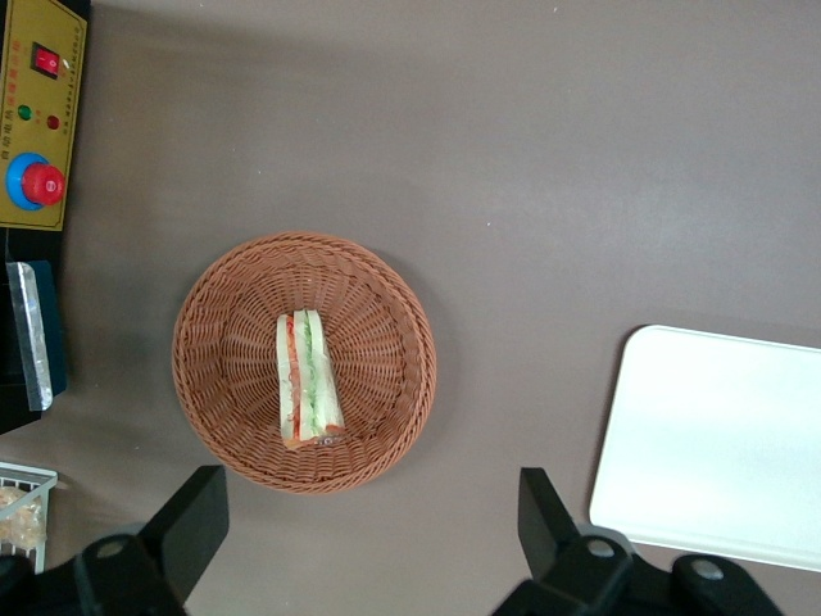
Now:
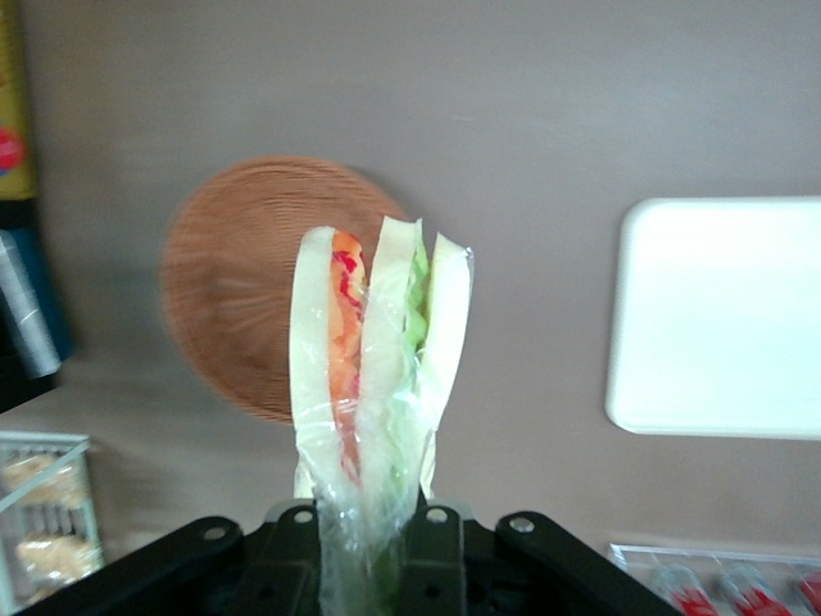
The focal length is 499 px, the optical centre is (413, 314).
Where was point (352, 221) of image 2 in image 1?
[371, 301]
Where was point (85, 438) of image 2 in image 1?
[54, 474]
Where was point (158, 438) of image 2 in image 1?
[134, 484]
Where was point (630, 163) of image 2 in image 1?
[634, 287]
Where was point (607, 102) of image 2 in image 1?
[620, 231]
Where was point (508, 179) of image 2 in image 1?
[523, 284]
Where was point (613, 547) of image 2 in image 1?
out of view
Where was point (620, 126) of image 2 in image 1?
[629, 253]
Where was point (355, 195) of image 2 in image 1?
[382, 280]
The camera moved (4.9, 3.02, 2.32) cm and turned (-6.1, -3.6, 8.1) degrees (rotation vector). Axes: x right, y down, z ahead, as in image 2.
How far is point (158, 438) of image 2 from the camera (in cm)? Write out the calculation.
Match in image 1: (134, 484)
Lens distortion: small
Without the rotation = (134, 484) rotated by (6.1, 3.6, -8.1) degrees = (203, 455)
Disparity in x = 203 − 158 = 45 px
Pixels from centre = 203 − 413 = -210 px
Depth = (focal length × move right − pixels from centre × move ahead) ÷ disparity = (499 × 4.9 − (-210) × 2.32) ÷ 45 = (2445.1 − (-487.2)) ÷ 45 = 2932.3 ÷ 45 = 65.2 cm
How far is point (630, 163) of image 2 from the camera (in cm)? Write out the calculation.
Match in image 1: (634, 287)
Lens distortion: small
Without the rotation = (634, 287) rotated by (6.1, 3.6, -8.1) degrees = (666, 197)
Disparity in x = 666 − 630 = 36 px
Pixels from centre = 666 − 413 = 253 px
Depth = (focal length × move right − pixels from centre × move ahead) ÷ disparity = (499 × 4.9 − 253 × 2.32) ÷ 36 = (2445.1 − 586.96) ÷ 36 = 1858.14 ÷ 36 = 51.6 cm
